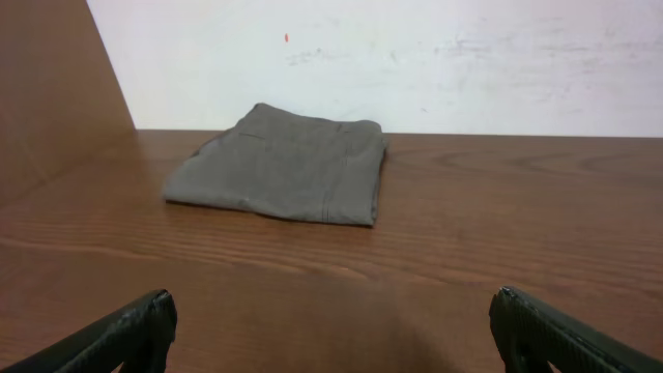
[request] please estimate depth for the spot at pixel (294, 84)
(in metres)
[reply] Around 0.591m.
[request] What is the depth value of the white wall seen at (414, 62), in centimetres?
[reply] Around 53.8cm.
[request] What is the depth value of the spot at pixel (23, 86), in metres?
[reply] Around 0.491m.
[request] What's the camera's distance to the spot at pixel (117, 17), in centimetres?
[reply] Around 58.4cm.
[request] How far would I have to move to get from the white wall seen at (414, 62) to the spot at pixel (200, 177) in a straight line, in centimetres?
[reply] Around 37.1cm.
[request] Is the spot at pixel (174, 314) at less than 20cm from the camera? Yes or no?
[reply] Yes.
